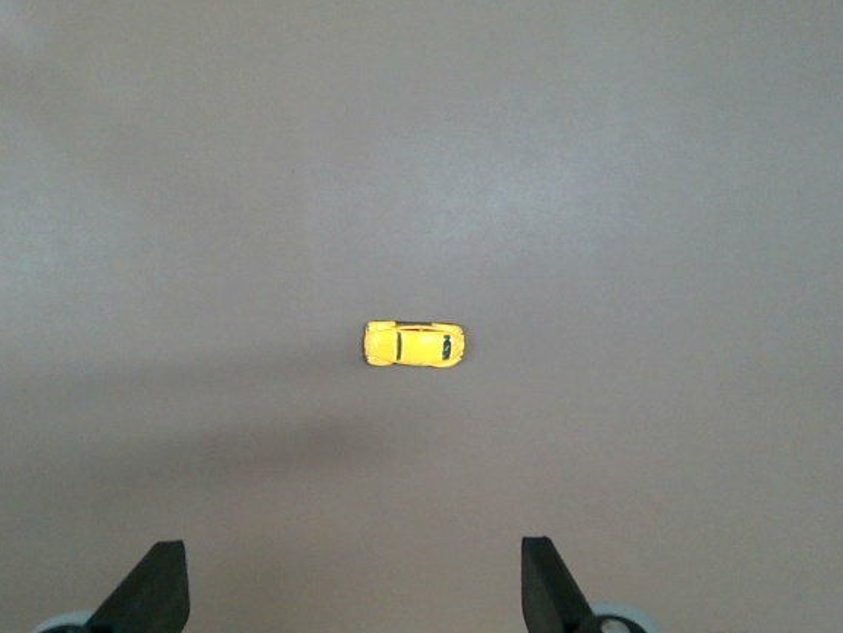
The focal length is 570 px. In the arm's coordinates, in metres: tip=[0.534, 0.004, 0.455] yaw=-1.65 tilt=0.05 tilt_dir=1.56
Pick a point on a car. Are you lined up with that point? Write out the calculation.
Car: pixel (411, 344)
Going straight down, the gripper lands at: (400, 347)
Gap right in the image ≈ 0.013 m
Gap up in the image ≈ 0.003 m
Image right, in the arm's axes = (cos(yaw), sin(yaw)) = (cos(-1.65), sin(-1.65)) = (-0.079, -0.997)
Image up, in the arm's axes = (-sin(yaw), cos(yaw)) = (0.997, -0.079)
Move = gap right × image right + gap up × image up = 0.013 × (-0.079, -0.997) + 0.003 × (0.997, -0.079) = (0.002, -0.013) m
New position = tip + move = (0.534, 0.004) + (0.002, -0.013) = (0.536, -0.009) m
Length of the move = √(0.002² + (-0.013)²) = 0.013 m
Lined up (within 0.02 m)? 0.013 < 0.02, so yes
